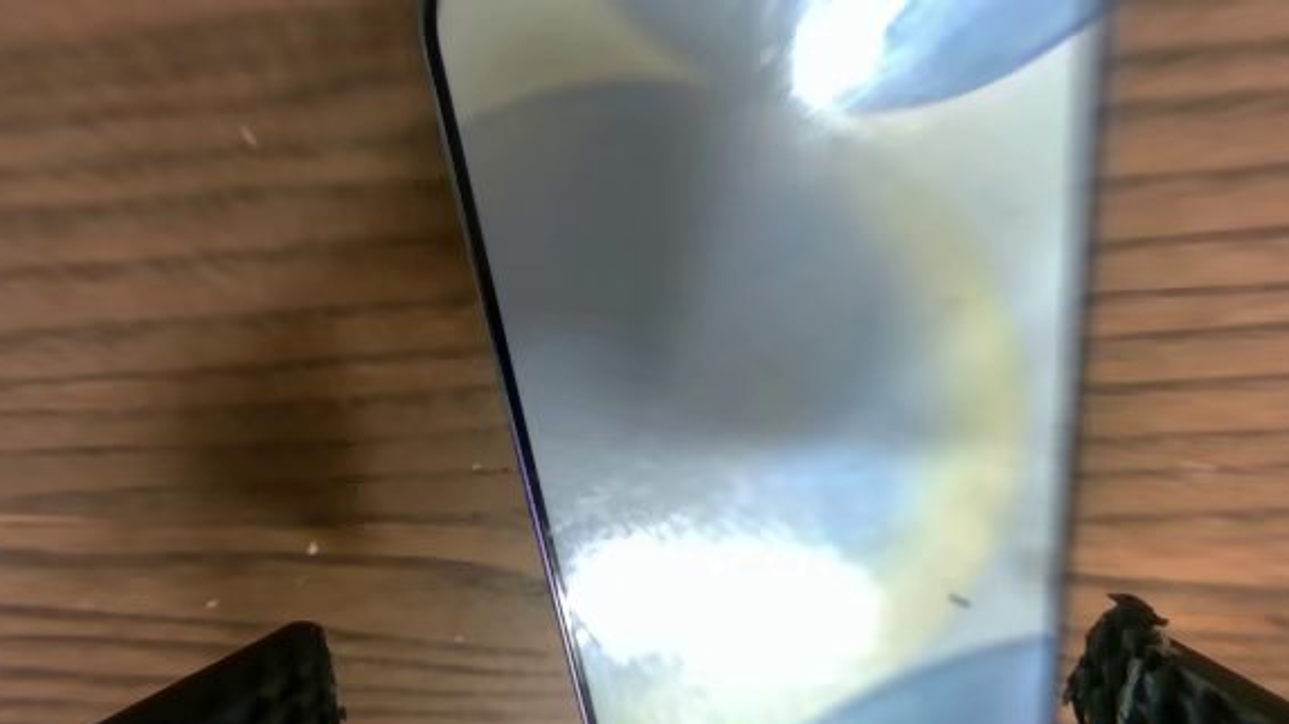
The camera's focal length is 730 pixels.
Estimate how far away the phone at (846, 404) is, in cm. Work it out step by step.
True span ~ 8.2 cm
Edge pixels: (509, 404), (1076, 404)
Span in pixels = 1076 - 509 = 567 px
Depth = focal length * true span / span in pixels = 730 * 8.2 / 567 = 10.6 cm
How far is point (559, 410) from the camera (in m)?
0.10
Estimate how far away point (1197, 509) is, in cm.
11.4
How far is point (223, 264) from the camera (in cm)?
9.4
